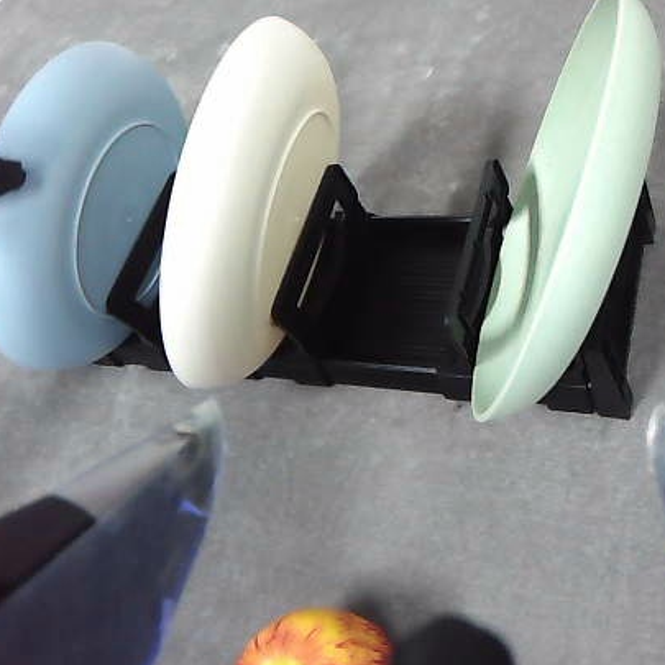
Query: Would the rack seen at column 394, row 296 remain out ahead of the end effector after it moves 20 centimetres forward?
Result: yes
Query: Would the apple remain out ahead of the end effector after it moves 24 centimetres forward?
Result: no
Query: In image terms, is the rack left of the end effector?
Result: yes
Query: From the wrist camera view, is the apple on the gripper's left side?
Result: yes
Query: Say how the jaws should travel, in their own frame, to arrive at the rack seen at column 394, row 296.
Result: left by 2.7 centimetres, down by 10.2 centimetres, forward by 31.3 centimetres
